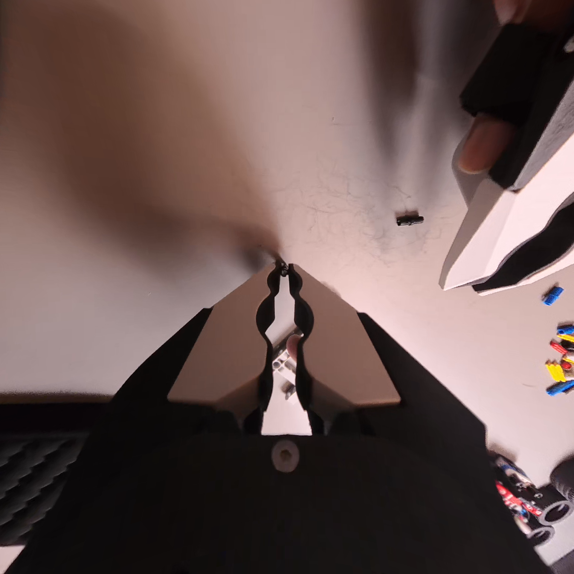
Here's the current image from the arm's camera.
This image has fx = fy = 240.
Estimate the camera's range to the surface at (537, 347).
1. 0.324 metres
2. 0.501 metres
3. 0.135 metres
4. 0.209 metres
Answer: 4
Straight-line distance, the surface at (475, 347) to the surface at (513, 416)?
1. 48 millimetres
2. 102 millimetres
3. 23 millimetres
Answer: 2
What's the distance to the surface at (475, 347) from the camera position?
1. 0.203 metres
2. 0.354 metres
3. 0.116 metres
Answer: 1
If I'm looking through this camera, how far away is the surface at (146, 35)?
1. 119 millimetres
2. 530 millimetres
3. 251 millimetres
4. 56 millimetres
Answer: 1
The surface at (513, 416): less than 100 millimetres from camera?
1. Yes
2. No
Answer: 2
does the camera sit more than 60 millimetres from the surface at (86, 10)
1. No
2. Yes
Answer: 2
